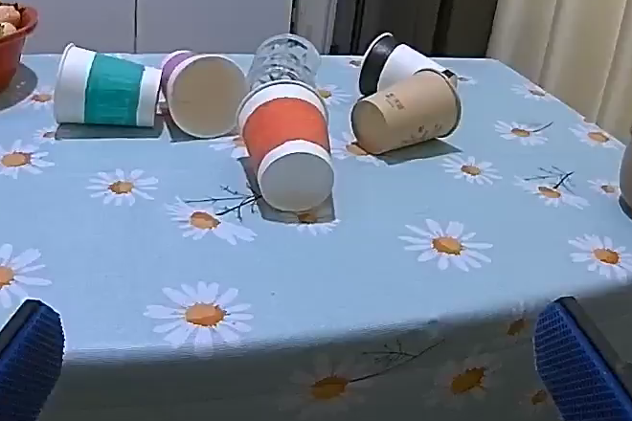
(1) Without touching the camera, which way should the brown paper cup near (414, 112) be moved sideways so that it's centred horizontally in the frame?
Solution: left
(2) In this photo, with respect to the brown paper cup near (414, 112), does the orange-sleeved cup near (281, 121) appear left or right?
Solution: left
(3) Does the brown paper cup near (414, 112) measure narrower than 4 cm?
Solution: nope
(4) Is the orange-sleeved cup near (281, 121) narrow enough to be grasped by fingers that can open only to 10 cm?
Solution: yep
